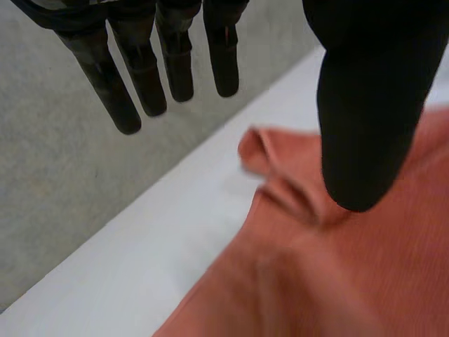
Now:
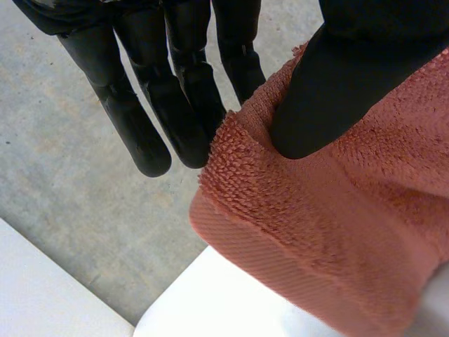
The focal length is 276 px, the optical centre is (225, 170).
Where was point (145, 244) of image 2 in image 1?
[8, 237]
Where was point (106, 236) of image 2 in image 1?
out of view
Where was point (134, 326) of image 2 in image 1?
out of view
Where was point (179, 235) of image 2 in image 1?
[55, 227]
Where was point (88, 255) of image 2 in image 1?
out of view
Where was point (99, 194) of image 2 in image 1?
out of view
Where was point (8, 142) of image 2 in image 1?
out of view
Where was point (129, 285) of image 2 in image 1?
out of view
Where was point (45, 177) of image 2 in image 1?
out of view
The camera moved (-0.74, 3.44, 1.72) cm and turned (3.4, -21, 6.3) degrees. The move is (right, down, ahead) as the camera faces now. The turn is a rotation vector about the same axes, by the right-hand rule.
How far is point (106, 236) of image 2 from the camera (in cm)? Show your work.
Match in image 1: out of view, so can't triangulate
Estimated depth ≈ 61.6 cm
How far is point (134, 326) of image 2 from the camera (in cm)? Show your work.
Match in image 1: out of view, so can't triangulate
Estimated depth ≈ 62.6 cm
